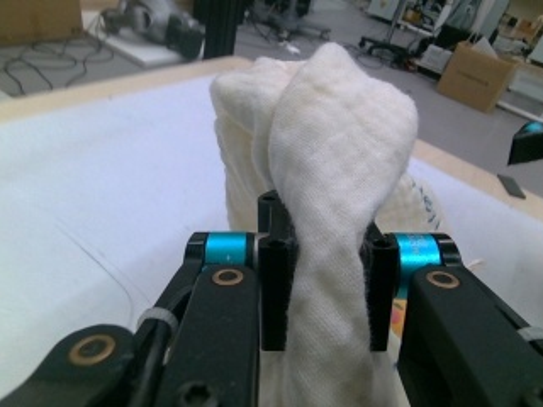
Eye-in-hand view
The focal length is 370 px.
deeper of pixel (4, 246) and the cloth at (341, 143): Pixel (4, 246)
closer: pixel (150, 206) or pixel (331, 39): Pixel (150, 206)
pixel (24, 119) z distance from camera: 320mm
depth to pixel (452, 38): 2944mm
